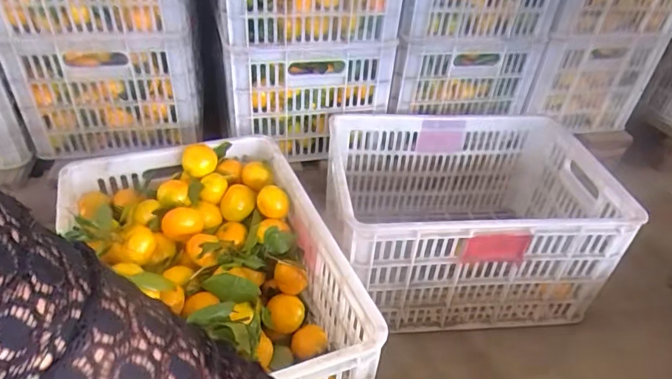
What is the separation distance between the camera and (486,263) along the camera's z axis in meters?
0.789

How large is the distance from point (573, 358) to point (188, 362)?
2.688ft

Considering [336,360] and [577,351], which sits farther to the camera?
[577,351]

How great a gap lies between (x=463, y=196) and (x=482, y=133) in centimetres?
18.3

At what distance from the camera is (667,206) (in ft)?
4.721

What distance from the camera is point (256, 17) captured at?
85.5cm

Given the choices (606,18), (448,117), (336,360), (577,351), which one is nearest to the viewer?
(336,360)

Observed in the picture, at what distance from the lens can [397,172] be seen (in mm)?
1066

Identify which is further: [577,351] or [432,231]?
[577,351]

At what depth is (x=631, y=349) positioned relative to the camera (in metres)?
0.879

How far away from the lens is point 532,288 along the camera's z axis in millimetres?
872

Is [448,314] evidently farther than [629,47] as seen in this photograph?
No

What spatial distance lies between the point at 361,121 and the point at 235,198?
0.324 meters

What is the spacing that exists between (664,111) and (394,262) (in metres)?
1.198

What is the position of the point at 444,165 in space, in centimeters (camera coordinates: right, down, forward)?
(24.9, -5.6, 106.3)

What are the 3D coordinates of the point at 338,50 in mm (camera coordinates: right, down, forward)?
(6, -273, 916)

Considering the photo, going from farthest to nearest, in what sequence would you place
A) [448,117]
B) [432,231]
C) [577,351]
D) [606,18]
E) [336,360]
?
[606,18]
[448,117]
[577,351]
[432,231]
[336,360]

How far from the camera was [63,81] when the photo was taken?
0.943 metres

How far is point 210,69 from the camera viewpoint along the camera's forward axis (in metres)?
1.239

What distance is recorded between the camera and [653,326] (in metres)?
0.934

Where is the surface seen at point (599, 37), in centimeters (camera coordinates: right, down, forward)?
(65.9, -37.8, 116.1)

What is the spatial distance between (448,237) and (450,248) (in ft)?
0.088

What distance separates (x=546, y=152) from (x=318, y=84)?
539 mm
